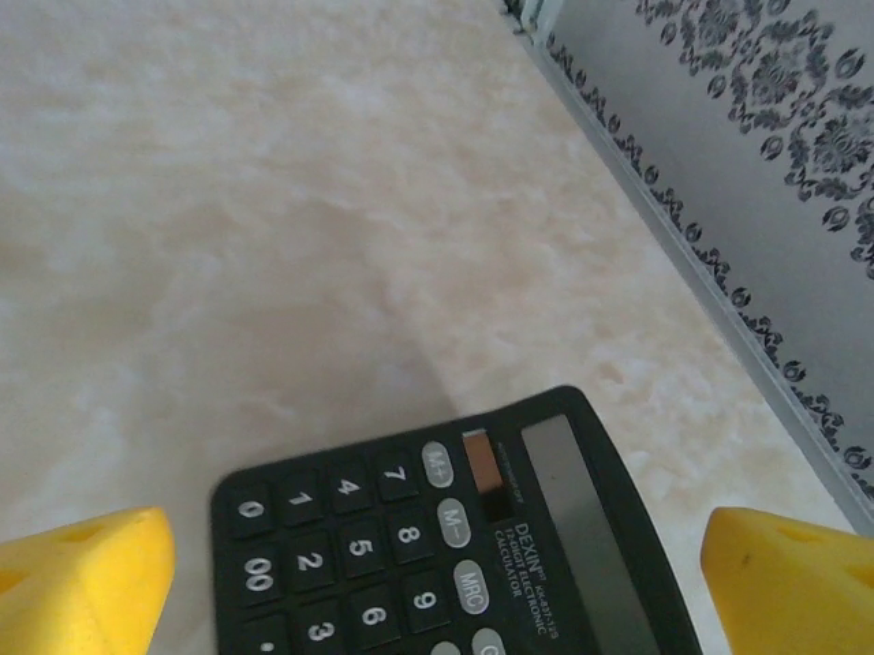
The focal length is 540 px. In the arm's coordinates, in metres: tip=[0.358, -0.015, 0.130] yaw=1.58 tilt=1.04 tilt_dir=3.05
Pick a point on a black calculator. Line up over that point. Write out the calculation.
Black calculator: pixel (451, 546)
Going straight down, the gripper lands at: (384, 605)
Offset right in the picture ≈ 0.022 m
Offset up in the picture ≈ 0.019 m
Picture right, in the arm's axes = (cos(yaw), sin(yaw)) = (cos(1.58), sin(1.58)) = (-0.009, 1.000)
Picture up, in the arm's axes = (-sin(yaw), cos(yaw)) = (-1.000, -0.009)
Move = offset right × picture right + offset up × picture up = 0.022 × (-0.009, 1.000) + 0.019 × (-1.000, -0.009) = (-0.019, 0.022) m
New position = tip + move = (0.358, -0.015) + (-0.019, 0.022) = (0.339, 0.007) m
Distance to move = √((-0.019)² + 0.022²) = 0.029 m
Lined up already (within 0.02 m)? 0.029 ≥ 0.02, so no
